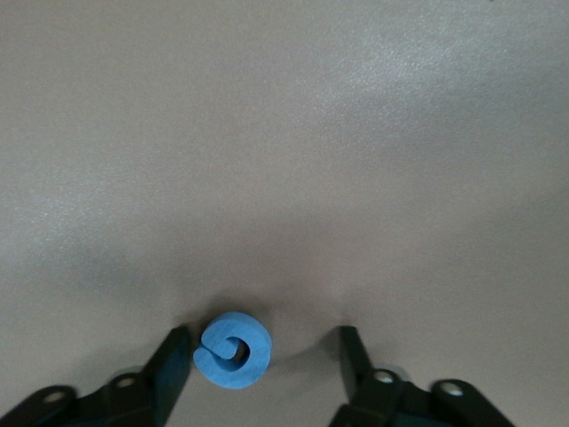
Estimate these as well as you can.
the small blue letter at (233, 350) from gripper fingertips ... 2 centimeters
